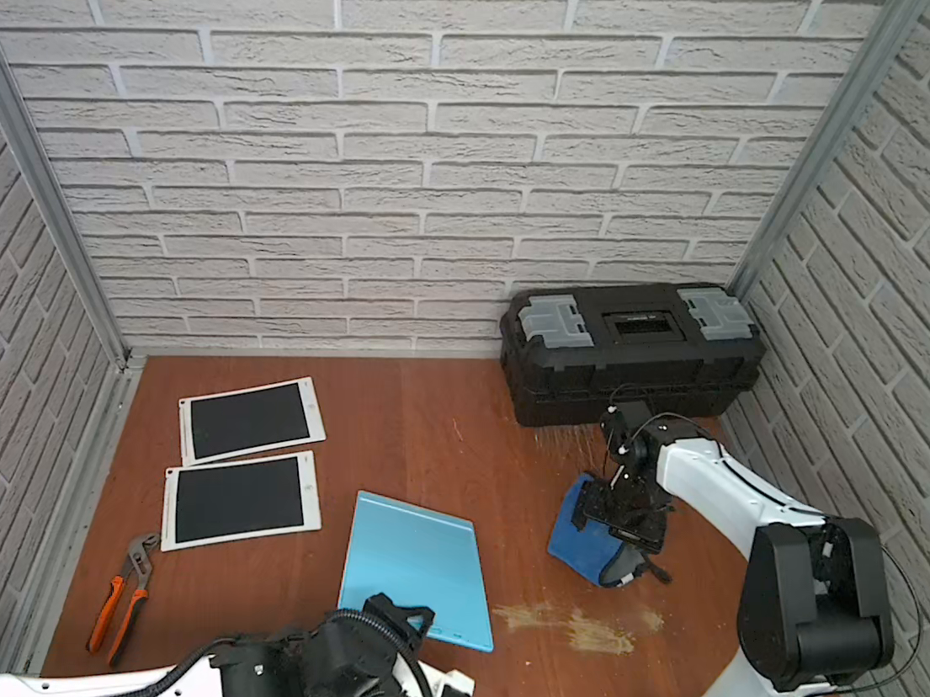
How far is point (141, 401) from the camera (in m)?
1.157
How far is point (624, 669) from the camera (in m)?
0.852
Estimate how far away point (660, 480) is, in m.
0.674
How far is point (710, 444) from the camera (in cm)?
65.6
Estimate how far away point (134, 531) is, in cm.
97.7
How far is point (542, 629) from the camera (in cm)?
88.0
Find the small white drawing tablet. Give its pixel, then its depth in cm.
(257, 419), 112.6 cm
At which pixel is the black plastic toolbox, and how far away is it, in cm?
(575, 353), 99.9 cm
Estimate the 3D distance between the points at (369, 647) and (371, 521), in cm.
40.4
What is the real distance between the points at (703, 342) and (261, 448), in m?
0.772
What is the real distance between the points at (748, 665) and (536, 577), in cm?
42.2
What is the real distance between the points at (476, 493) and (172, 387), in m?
0.615
